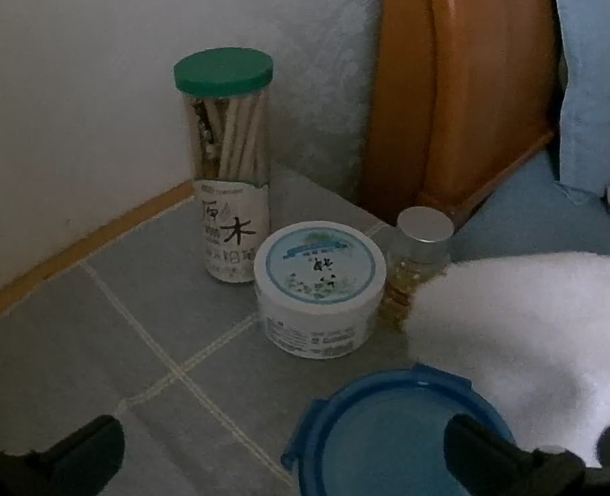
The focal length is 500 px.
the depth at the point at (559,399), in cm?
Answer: 15.3 cm
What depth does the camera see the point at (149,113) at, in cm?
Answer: 43.5 cm
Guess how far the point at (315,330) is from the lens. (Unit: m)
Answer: 0.330 m
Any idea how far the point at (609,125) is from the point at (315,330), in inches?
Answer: 24.5 in
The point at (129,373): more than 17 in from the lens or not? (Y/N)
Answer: N
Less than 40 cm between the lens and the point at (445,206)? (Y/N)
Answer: N
